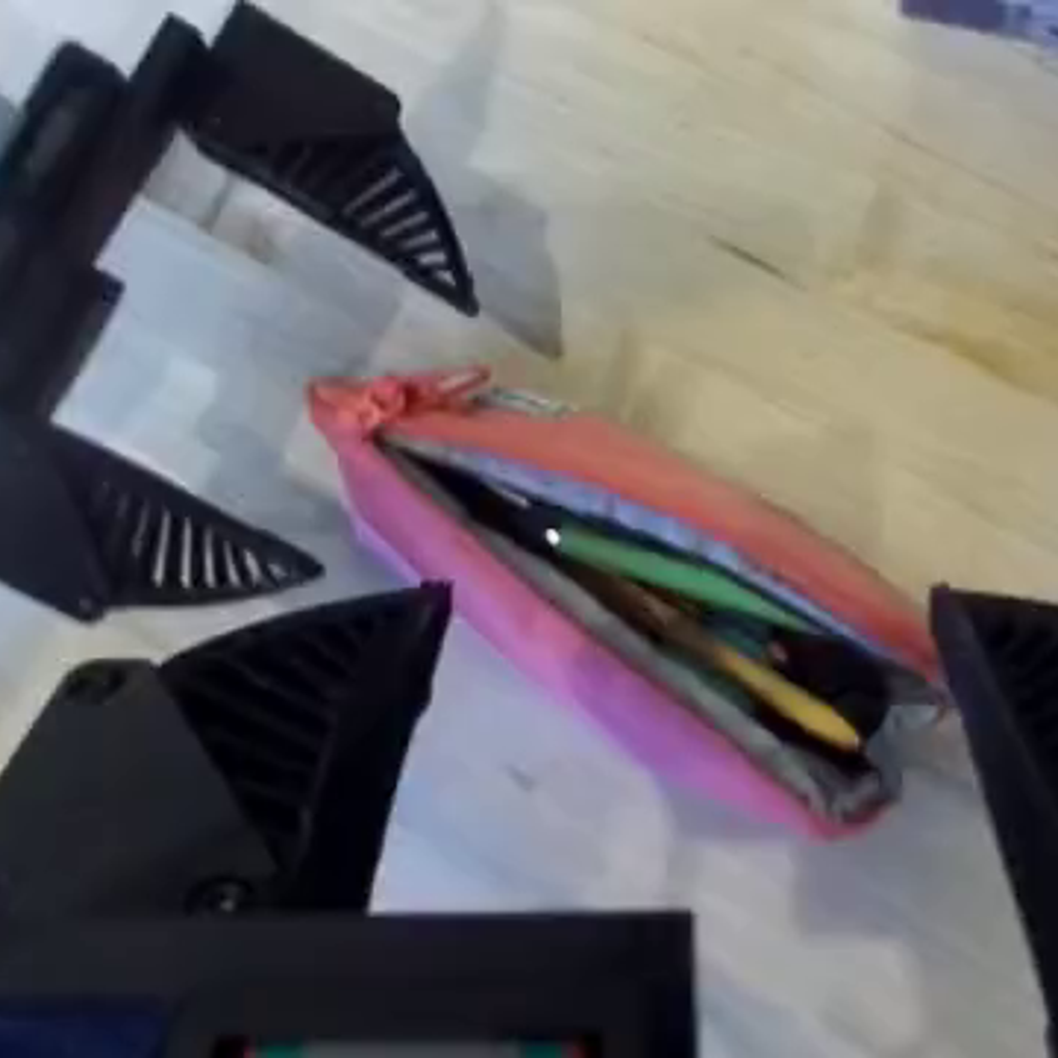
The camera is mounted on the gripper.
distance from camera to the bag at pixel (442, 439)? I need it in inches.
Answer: About 12.6 inches.
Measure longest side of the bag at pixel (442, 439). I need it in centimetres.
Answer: About 20.6 centimetres.
